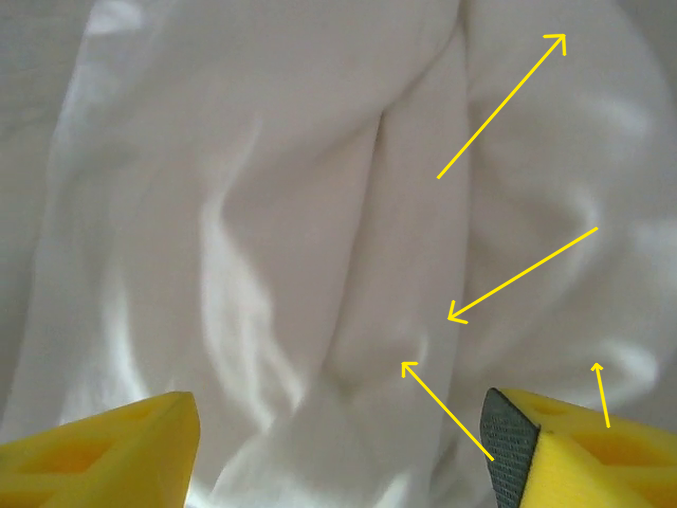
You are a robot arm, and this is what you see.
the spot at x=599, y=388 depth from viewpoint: 181 millimetres
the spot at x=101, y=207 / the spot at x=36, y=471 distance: 256 millimetres
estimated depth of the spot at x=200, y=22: 273 millimetres
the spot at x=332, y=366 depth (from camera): 177 millimetres
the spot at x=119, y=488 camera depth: 62 millimetres
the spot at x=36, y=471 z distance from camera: 64 millimetres
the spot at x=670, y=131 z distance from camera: 182 millimetres
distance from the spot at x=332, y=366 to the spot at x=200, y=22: 240 millimetres
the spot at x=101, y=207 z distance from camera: 284 millimetres
